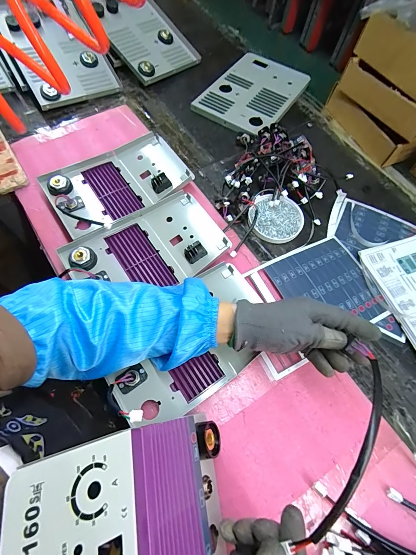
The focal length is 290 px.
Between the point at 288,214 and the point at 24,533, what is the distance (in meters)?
0.52

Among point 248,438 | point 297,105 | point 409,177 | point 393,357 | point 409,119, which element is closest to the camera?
point 248,438

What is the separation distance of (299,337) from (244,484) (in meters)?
0.19

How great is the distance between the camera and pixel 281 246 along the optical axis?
50.9 centimetres

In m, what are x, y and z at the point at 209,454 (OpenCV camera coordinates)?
(0.002, 0.199, 0.327)

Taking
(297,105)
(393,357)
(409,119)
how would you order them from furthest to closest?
1. (297,105)
2. (409,119)
3. (393,357)

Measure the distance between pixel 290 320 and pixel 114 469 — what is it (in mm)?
219

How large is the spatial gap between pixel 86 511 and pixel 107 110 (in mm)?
708

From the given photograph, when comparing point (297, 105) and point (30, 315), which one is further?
point (297, 105)

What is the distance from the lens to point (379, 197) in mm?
580

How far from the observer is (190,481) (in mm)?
283

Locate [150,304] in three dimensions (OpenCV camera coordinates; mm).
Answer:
(-68, 31, 339)

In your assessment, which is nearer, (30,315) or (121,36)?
(30,315)

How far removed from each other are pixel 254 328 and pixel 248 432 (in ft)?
0.48

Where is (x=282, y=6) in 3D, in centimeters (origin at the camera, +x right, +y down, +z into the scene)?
(21.3, -77.1, 82.2)

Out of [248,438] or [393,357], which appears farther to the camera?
[393,357]

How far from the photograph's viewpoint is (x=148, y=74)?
0.69 m

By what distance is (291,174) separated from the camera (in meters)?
0.54

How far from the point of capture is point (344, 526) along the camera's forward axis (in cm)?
33.8

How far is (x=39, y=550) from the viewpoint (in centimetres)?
17.6

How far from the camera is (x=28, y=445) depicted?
222mm

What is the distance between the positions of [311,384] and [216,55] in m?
0.86

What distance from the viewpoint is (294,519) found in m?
0.26
